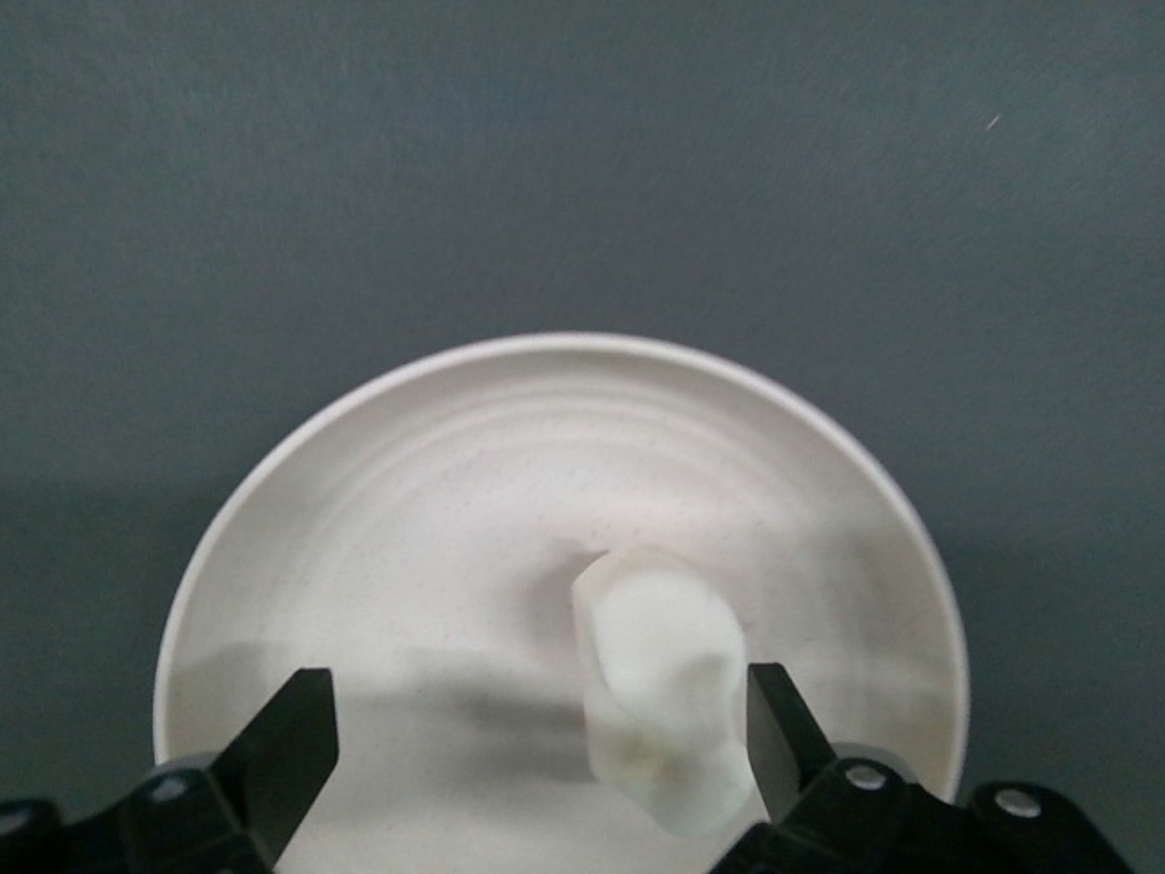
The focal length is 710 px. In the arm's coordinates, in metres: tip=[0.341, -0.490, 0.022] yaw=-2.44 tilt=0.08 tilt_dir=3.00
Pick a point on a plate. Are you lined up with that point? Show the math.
Plate: pixel (403, 550)
Spot straight below the gripper: (544, 655)
Offset right in the picture ≈ -0.036 m
Offset up in the picture ≈ 0.032 m
Picture right, in the arm's axes = (cos(yaw), sin(yaw)) = (cos(-2.44), sin(-2.44)) = (-0.764, -0.645)
Picture up, in the arm's axes = (-sin(yaw), cos(yaw)) = (0.645, -0.764)
Move = offset right · picture right + offset up · picture up = -0.036 · (-0.764, -0.645) + 0.032 · (0.645, -0.764) = (0.048, -0.001) m
Goal = tip + move = (0.341, -0.490) + (0.048, -0.001) = (0.389, -0.491) m
Length of the move = √(0.048² + (-0.001)²) = 0.048 m
Lined up (within 0.02 m)? 0.048 ≥ 0.02, so no
